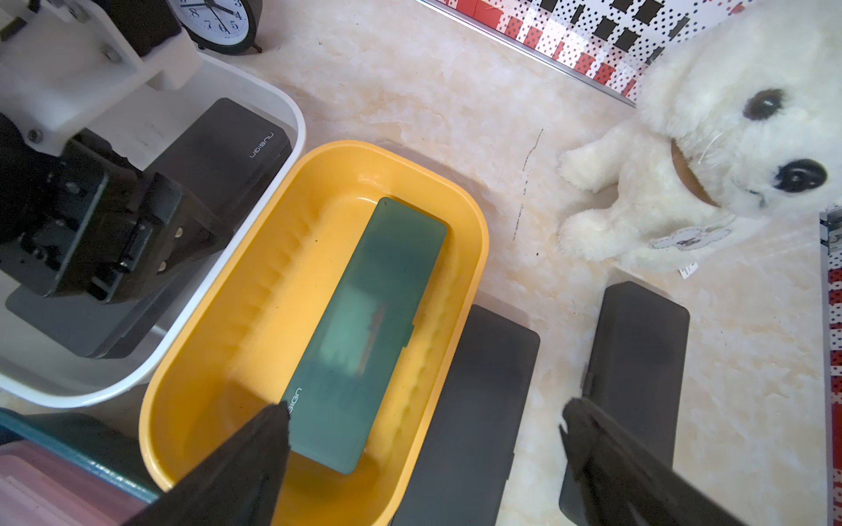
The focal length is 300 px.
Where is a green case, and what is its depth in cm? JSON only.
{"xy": [374, 328], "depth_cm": 23.7}
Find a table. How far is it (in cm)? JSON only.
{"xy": [455, 91], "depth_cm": 36.1}
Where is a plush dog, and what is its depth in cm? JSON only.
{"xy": [706, 159], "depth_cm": 18.4}
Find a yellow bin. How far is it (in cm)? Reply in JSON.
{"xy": [237, 328], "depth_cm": 22.7}
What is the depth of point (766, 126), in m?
0.15
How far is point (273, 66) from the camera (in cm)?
33.8
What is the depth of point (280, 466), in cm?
9.3
